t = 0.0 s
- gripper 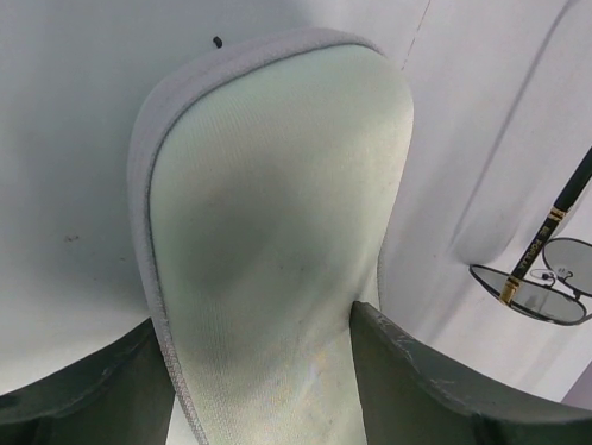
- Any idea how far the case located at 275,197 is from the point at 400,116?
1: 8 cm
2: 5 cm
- 2
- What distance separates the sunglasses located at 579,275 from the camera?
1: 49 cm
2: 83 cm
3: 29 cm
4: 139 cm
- 3
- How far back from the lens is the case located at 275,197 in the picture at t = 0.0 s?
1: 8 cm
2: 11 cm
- 2
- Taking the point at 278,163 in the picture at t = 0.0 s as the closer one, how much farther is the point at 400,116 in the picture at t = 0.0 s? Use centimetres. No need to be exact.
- 2 cm
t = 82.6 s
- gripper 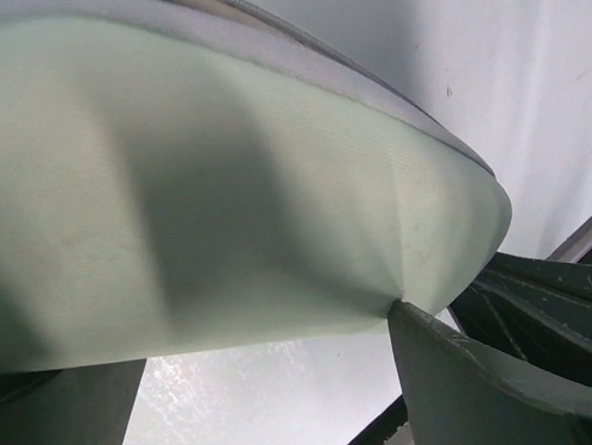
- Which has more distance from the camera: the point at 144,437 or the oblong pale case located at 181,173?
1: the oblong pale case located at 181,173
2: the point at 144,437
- 2
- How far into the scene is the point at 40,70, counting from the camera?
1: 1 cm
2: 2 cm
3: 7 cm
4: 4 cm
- 3
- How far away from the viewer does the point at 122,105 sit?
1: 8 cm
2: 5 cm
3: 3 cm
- 1
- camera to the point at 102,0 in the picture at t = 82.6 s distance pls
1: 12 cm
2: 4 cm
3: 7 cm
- 3
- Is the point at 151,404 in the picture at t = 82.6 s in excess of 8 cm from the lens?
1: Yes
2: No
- 1
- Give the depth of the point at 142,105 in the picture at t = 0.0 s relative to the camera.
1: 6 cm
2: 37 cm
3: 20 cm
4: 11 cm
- 4
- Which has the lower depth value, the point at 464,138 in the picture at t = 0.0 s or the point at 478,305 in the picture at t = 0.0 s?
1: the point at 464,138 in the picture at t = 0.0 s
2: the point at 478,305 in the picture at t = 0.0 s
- 1
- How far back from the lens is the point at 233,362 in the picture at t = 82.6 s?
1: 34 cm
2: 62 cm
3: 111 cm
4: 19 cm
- 4
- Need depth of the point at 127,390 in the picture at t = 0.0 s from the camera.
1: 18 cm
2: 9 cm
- 2
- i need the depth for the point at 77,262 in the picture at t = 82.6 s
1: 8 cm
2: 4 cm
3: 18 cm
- 1
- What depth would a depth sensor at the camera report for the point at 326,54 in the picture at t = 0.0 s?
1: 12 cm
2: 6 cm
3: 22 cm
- 1
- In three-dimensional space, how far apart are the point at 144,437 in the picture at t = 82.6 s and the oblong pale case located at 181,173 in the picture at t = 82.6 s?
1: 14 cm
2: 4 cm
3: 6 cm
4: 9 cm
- 1
